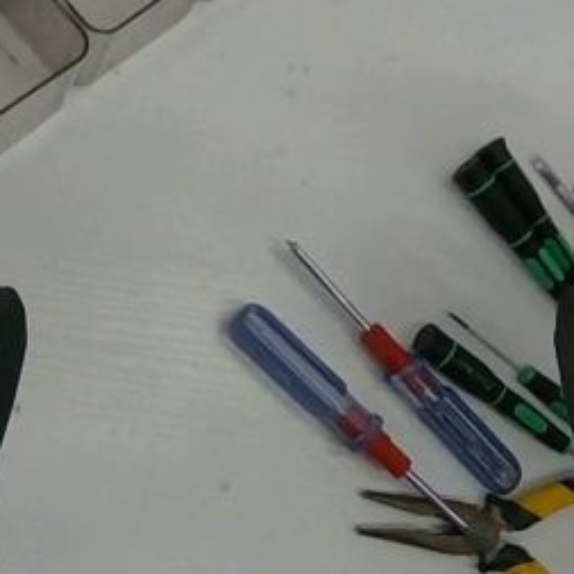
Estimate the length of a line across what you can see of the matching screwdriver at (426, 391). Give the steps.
Real span ~ 15.4 cm
Opposite edges: (290, 240), (512, 486)
Span in pixels = sqrt((512 - 290)**2 + (486 - 240)**2) = 331 px
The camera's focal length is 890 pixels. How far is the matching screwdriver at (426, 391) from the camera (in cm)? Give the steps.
Depth = focal length * real span / span in pixels = 890 * 15.4 / 331 = 41.4 cm
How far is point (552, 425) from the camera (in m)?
0.434
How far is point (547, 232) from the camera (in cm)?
45.9
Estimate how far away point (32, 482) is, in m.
0.343
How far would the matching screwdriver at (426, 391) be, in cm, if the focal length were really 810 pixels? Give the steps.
Depth = focal length * real span / span in pixels = 810 * 15.4 / 331 = 37.7 cm
